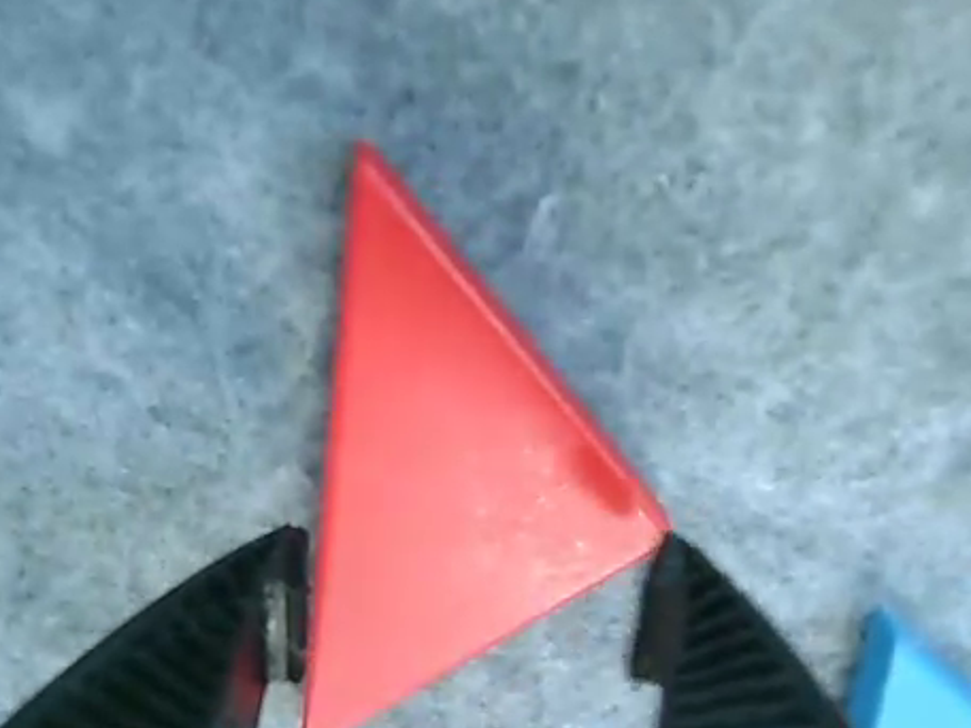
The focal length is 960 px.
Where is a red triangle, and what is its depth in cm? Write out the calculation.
Position in the image: (480, 505)
Edges: (329, 447), (632, 474)
Apparent span = √((632 − 329)² + (474 − 447)²) = 304 px
Physical span ≈ 4.2 cm
Distance from the camera = focal length × physical span / apparent span = 960 × 4.2 / 304 = 13.3 cm
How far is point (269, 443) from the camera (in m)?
0.140
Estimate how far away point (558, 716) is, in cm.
16.1
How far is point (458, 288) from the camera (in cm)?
12.1
